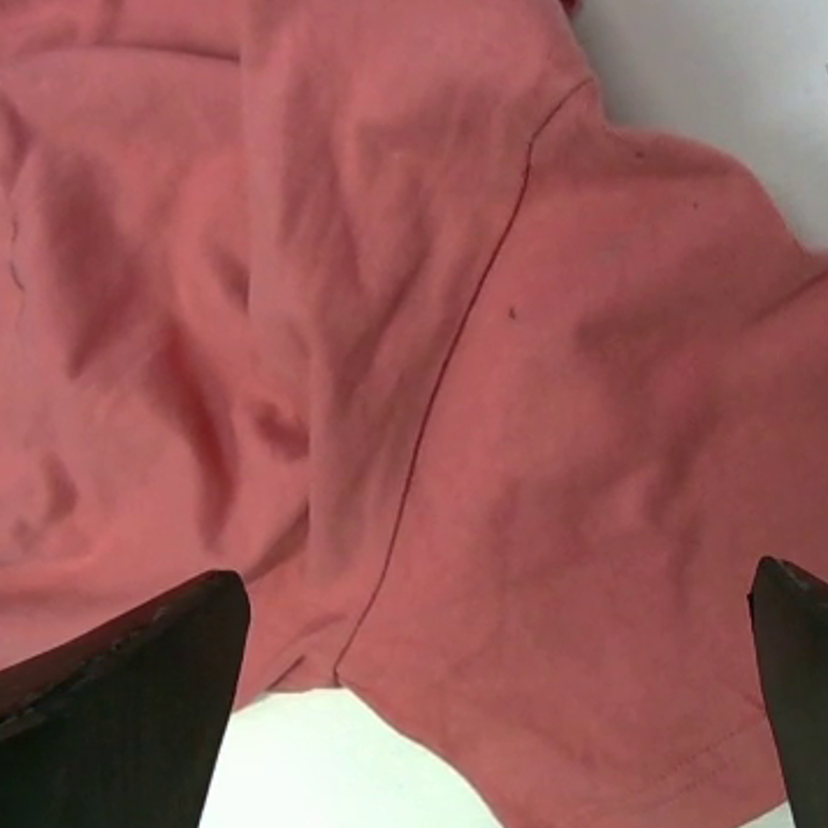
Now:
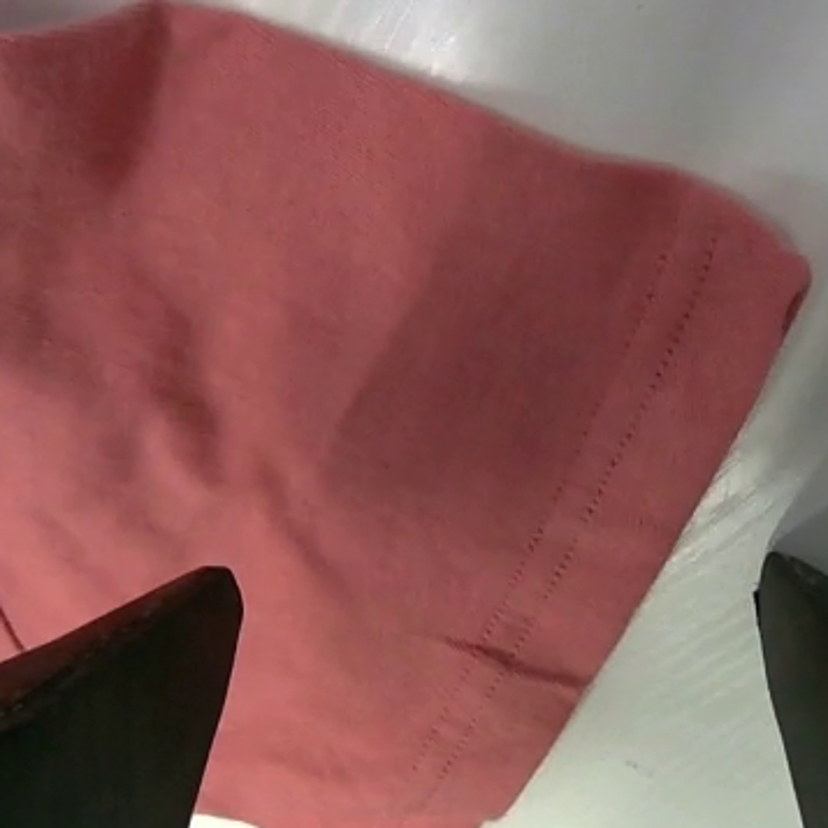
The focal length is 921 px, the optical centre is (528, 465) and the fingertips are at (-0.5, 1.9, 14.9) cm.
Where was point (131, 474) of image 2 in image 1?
[602, 489]
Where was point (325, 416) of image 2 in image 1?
[765, 517]
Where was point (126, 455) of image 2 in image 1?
[614, 477]
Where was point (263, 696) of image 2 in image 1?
[554, 681]
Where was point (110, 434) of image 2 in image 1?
[620, 461]
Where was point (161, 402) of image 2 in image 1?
[666, 457]
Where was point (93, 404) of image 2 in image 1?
[630, 439]
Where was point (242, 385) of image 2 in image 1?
[719, 470]
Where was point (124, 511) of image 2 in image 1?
[569, 510]
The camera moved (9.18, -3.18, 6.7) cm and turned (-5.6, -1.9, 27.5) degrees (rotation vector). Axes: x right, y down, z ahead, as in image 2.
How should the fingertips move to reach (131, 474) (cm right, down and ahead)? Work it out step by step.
Same point in image 1: (602, 489)
Lens distortion: small
Corrected for the turn = (602, 489) rotated by (5.6, 1.9, -27.5) degrees = (613, 358)
Shift in x = 613 - 131 = 482 px
Pixels from centre = 613 - 528 = 85 px
Depth = (focal length * move right - pixels from centre * move ahead) / shift = (921 * 9.18 - 85 * 6.7) / 482 = (8454.78 - 569.5) / 482 = 7885.28 / 482 = 16.4 cm
Right of the camera = (x - centre x) * depth / focal length = (131 - 528) * 16.4 / 921 = -7.1 cm
Down from the camera = (y - centre y) * depth / focal length = (474 - 465) * 16.4 / 921 = 0.2 cm
From the fingertips = (right, down, depth) - fingertips = (-7.1, 0.2, 16.4) - (-0.5, 1.9, 14.9) = (-6.6, -1.7, 1.5) cm
Would the fingertips close on that exact spot? no
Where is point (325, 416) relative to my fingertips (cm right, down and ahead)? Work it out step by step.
Same point in image 1: (765, 517)
Lens distortion: small
Corrected for the turn = (765, 517) rotated by (5.6, 1.9, -27.5) degrees = (774, 306)
Shift in x = 774 - 325 = 449 px
Pixels from centre = 774 - 528 = 246 px
Depth = (focal length * move right - pixels from centre * move ahead) / shift = (921 * 9.18 - 246 * 6.7) / 449 = (8454.78 - 1648.2) / 449 = 6806.58 / 449 = 15.2 cm
Right of the camera = (x - centre x) * depth / focal length = (325 - 528) * 15.2 / 921 = -3.4 cm
Down from the camera = (y - centre y) * depth / focal length = (416 - 465) * 15.2 / 921 = -0.8 cm
From the fingertips = (right, down, depth) - fingertips = (-3.4, -0.8, 15.2) - (-0.5, 1.9, 14.9) = (-2.9, -2.7, 0.3) cm
Would the fingertips close on that exact spot? no
